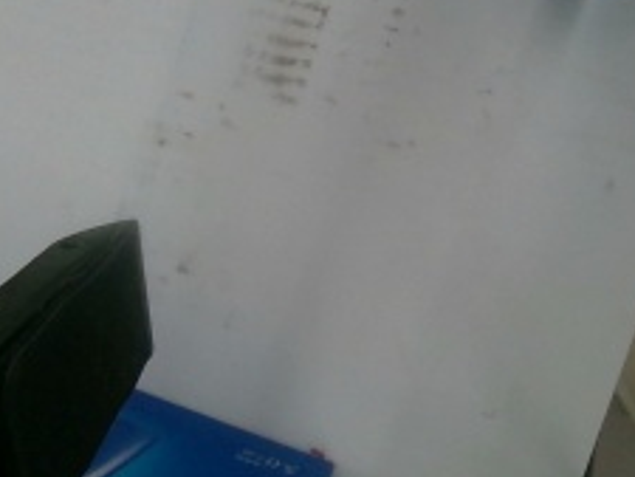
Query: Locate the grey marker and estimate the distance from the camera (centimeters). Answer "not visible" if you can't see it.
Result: not visible
Query: What depth would a depth sensor at the camera report for pixel (608, 173)? A rough figure will do.
Result: 33 cm
Query: In the actual world, pixel (241, 207) is how far from pixel (523, 385)? A rough figure will do.
Result: 19 cm
